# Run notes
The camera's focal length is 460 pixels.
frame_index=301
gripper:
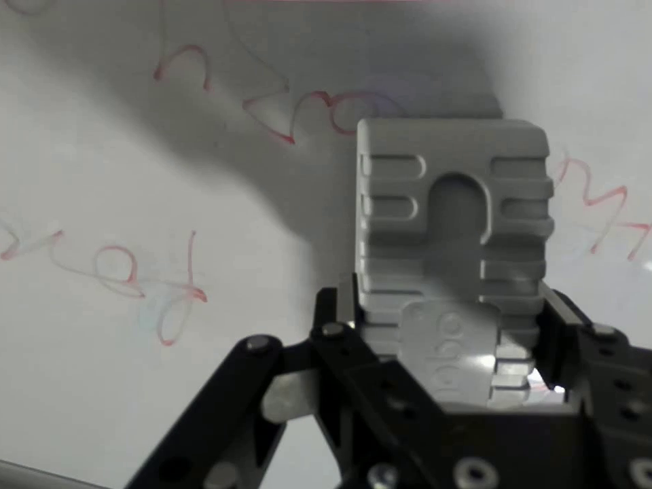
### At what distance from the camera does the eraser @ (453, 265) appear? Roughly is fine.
Around 0.14 metres.

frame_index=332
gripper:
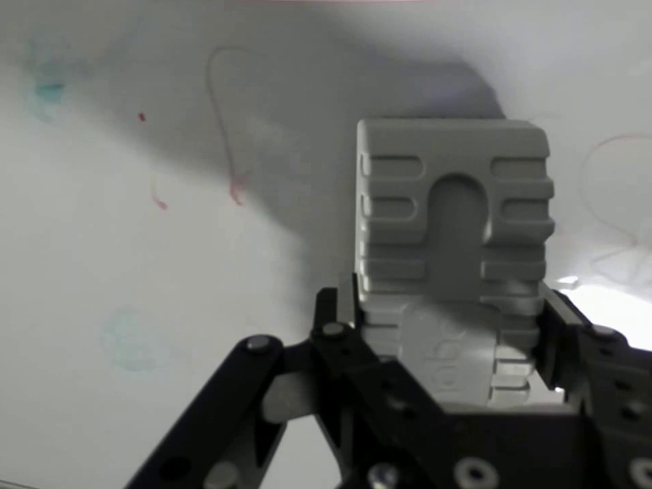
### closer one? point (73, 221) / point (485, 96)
Point (485, 96).

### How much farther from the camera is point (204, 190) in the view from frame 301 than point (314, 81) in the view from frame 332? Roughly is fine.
0.03 metres.

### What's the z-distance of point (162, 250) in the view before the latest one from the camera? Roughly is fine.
Around 0.20 metres.

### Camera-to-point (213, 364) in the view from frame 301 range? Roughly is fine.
Around 0.22 metres.

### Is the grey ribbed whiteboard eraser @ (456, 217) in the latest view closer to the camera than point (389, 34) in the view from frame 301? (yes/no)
Yes.

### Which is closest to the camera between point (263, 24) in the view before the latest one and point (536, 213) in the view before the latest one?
Point (536, 213) in the view before the latest one.

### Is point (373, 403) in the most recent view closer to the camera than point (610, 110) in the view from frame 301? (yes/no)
Yes.

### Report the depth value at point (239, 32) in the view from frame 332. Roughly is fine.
Around 0.15 metres.

